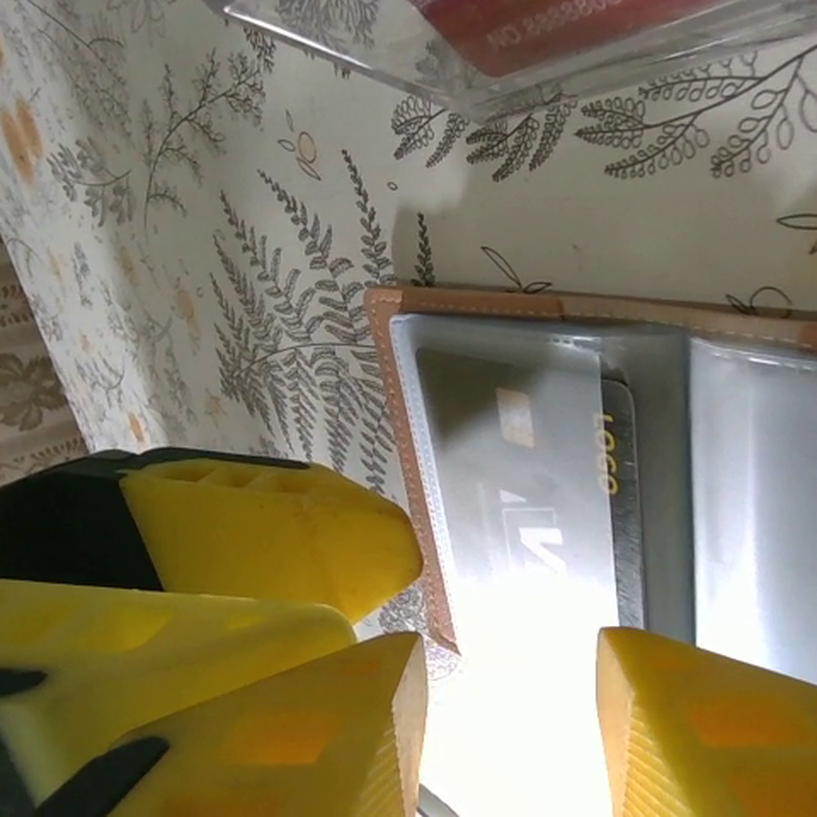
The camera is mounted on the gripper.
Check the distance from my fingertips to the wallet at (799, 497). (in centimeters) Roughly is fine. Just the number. 5
